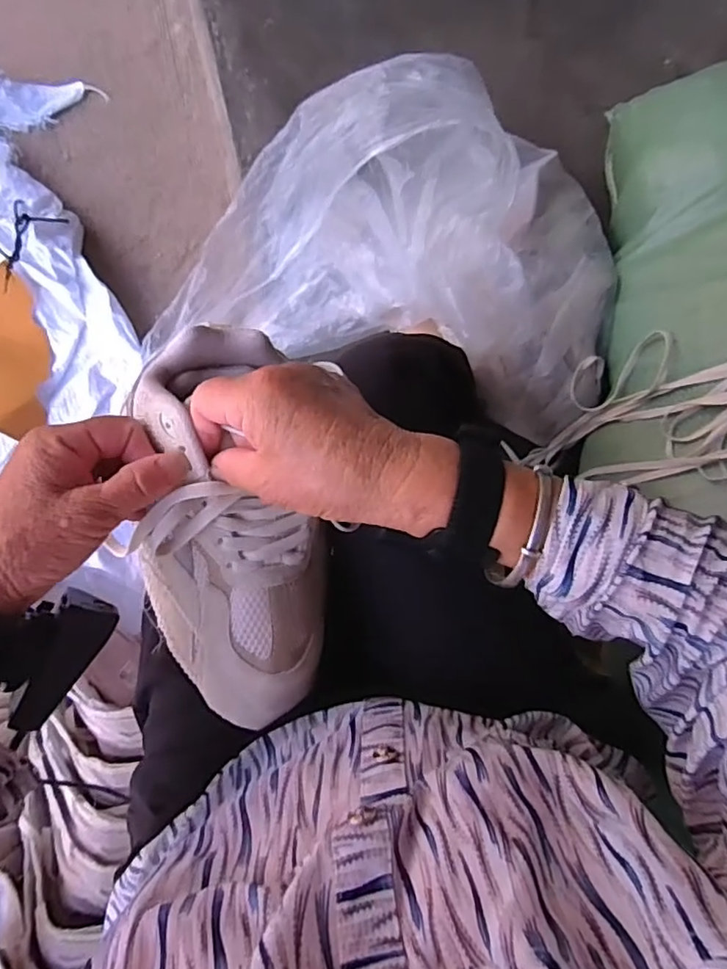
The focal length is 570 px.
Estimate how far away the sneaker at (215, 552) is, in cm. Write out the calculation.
Opposite edges: (227, 329), (227, 723)
Actual size parallel to the image plane ≈ 24.2 cm
Size in pixels = 723 - 329 = 394 px
Distance = focal length * actual size / size in pixels = 570 * 24.2 / 394 = 35.0 cm
